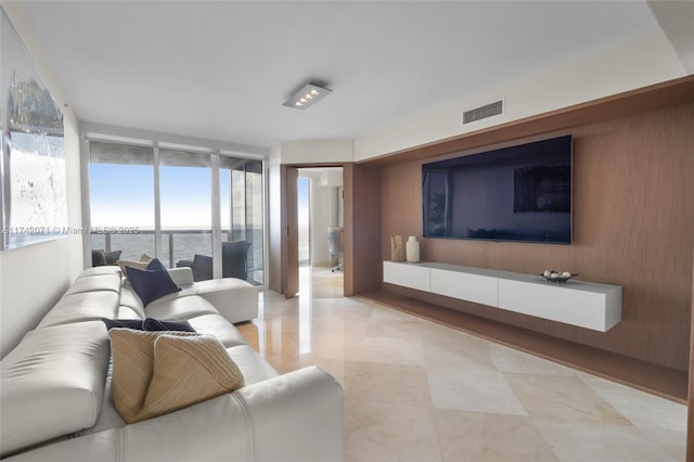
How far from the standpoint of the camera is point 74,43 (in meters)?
2.06

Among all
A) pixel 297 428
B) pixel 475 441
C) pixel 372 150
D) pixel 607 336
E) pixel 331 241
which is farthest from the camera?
pixel 331 241

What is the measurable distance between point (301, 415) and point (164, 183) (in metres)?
4.26

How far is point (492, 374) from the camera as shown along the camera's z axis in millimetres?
2387

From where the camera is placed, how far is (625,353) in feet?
8.42

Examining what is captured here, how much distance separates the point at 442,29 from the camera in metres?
1.93

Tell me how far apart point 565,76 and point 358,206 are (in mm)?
2807

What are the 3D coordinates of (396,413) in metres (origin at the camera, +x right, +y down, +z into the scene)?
(0.30, 1.13, 1.93)

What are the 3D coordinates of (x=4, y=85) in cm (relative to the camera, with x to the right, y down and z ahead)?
(-142, -60, 130)

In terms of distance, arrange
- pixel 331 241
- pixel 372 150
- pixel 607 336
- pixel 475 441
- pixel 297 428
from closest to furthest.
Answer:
pixel 297 428
pixel 475 441
pixel 607 336
pixel 372 150
pixel 331 241

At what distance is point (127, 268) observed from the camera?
2.98 m

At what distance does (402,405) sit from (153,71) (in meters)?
3.03

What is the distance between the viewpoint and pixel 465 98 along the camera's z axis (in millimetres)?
3020

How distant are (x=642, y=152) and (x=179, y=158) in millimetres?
5131

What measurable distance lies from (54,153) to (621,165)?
420 cm

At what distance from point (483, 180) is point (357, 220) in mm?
1823

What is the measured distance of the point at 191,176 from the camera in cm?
458

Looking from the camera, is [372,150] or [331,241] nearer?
[372,150]

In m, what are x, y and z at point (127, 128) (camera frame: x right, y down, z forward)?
(-2.73, -1.27, 3.90)

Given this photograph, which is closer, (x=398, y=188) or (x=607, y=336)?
(x=607, y=336)

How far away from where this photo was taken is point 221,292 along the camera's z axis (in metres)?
3.46

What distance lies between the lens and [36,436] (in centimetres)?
81
